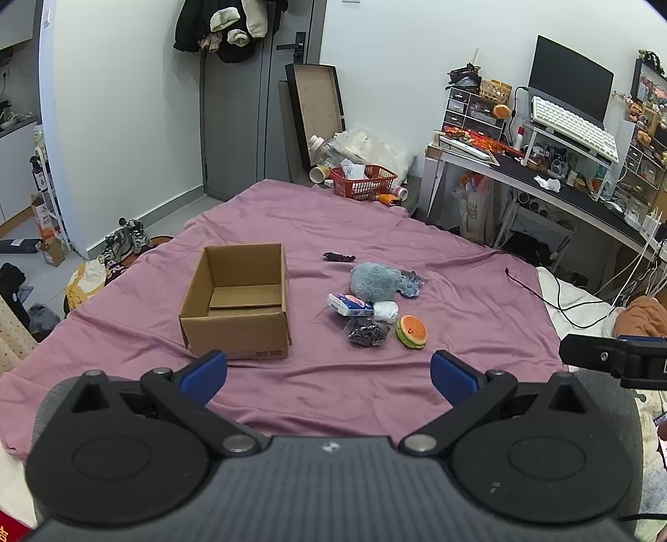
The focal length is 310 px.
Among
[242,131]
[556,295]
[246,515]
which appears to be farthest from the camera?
[242,131]

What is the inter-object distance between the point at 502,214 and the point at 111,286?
4.351ft

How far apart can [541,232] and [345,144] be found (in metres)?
0.920

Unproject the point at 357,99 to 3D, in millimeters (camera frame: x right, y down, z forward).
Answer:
(118, -779, 1187)

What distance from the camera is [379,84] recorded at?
1108 millimetres

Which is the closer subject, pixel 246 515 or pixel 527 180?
pixel 246 515

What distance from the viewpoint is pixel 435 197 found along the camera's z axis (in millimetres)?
1221

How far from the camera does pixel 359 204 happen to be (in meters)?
0.895

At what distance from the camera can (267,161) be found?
1.573m

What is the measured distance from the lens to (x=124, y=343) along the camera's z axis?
45.7 cm

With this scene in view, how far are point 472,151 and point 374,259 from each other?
17.46 inches

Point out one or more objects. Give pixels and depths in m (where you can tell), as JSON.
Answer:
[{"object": "purple bedsheet", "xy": [292, 388], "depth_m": 0.428}, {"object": "black cable", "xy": [558, 307]}, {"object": "red basket", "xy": [363, 185], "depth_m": 0.943}, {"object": "cluttered desk", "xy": [542, 167], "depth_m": 0.850}, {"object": "tissue pack", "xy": [349, 304], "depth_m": 0.507}, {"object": "grey fluffy plush", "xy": [373, 282], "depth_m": 0.531}]

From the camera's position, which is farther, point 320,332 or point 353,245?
point 353,245

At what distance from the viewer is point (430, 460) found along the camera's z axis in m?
0.054

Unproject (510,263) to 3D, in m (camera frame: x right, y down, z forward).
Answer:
(0.496, -0.042, 0.751)

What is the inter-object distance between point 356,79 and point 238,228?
35.17 inches

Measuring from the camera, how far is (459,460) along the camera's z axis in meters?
0.052

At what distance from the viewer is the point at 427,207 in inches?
40.10
